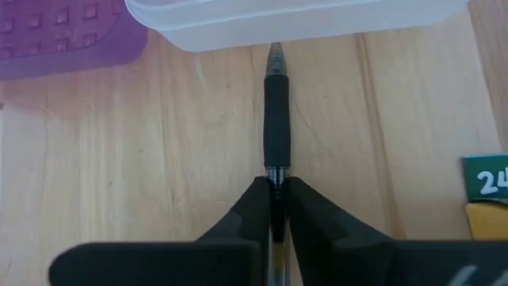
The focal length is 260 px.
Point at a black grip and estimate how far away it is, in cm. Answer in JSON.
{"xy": [278, 127], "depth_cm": 9.9}
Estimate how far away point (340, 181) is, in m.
0.10
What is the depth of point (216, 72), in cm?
11.0
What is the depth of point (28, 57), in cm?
12.3
